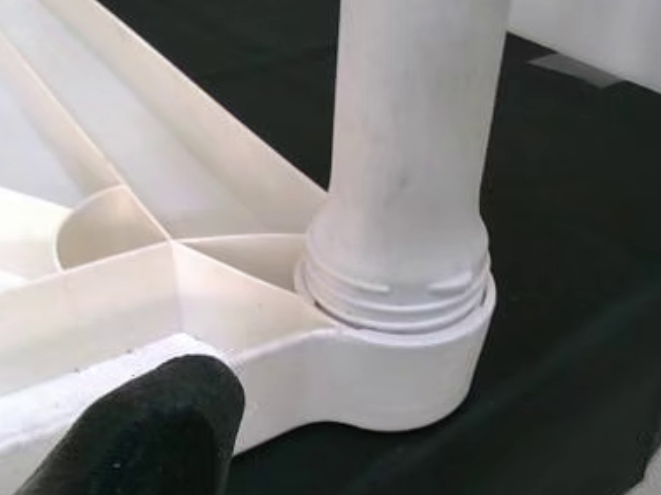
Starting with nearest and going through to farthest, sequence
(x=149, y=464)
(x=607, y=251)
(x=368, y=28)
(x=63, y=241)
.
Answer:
(x=149, y=464)
(x=368, y=28)
(x=63, y=241)
(x=607, y=251)

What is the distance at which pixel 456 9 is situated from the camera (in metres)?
0.155

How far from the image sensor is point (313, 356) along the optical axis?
189 millimetres

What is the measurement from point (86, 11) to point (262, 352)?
0.255 m

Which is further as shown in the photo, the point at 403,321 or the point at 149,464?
the point at 403,321

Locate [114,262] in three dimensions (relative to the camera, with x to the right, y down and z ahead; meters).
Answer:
(-0.057, 0.004, 0.198)

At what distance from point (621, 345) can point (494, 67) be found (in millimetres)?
140

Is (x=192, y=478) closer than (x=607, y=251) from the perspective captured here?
Yes

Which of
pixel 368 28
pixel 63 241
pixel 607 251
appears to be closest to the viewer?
pixel 368 28

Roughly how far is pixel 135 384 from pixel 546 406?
179 millimetres

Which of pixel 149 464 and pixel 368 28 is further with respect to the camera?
pixel 368 28

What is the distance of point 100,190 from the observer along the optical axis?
0.245m

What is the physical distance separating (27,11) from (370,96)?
305 mm

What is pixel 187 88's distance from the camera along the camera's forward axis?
299 millimetres

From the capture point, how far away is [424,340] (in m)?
0.192

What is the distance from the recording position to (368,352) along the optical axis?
19.2cm

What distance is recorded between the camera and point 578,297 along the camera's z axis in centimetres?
26.6

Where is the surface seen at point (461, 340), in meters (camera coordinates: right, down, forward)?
(0.036, 0.026, 0.196)

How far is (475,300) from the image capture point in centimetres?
19.9

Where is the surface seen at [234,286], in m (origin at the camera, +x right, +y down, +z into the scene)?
(-0.026, 0.011, 0.200)

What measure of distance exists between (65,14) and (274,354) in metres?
0.278

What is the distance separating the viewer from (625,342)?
26.1 centimetres
